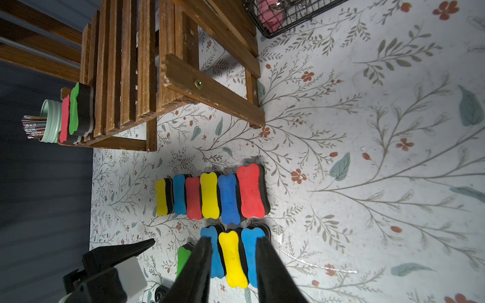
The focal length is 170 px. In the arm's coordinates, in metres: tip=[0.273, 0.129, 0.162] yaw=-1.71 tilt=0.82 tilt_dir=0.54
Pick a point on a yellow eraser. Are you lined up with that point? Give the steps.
Yellow eraser: at (236, 278)
Where the gripper would land if lowered straight down: (303, 205)
Offset right in the image ≈ -0.091 m
Offset up in the image ≈ -0.102 m
Image right, in the arm's axes = (cos(yaw), sin(yaw)) = (cos(-1.71), sin(-1.71)) = (-0.139, -0.990)
Image up, in the arm's axes = (-sin(yaw), cos(yaw)) = (0.990, -0.139)
Move = offset right × image right + offset up × image up = -0.091 × (-0.139, -0.990) + (-0.102) × (0.990, -0.139) = (-0.088, 0.104) m
New position = tip + move = (0.273, 0.129) + (-0.088, 0.104) = (0.185, 0.233) m
Length of the move = √((-0.088)² + 0.104²) = 0.136 m
Lined up (within 0.02 m)? 0.136 ≥ 0.02, so no
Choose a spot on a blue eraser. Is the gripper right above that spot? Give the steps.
Blue eraser: at (226, 181)
Where the gripper would land if lowered straight down: (303, 205)
Offset right in the image ≈ -0.109 m
Offset up in the image ≈ 0.026 m
Image right, in the arm's axes = (cos(yaw), sin(yaw)) = (cos(-1.71), sin(-1.71)) = (-0.139, -0.990)
Image up, in the arm's axes = (-sin(yaw), cos(yaw)) = (0.990, -0.139)
Move = offset right × image right + offset up × image up = -0.109 × (-0.139, -0.990) + 0.026 × (0.990, -0.139) = (0.041, 0.104) m
New position = tip + move = (0.273, 0.129) + (0.041, 0.104) = (0.314, 0.233) m
Length of the move = √(0.041² + 0.104²) = 0.112 m
Lined up (within 0.02 m)? 0.112 ≥ 0.02, so no
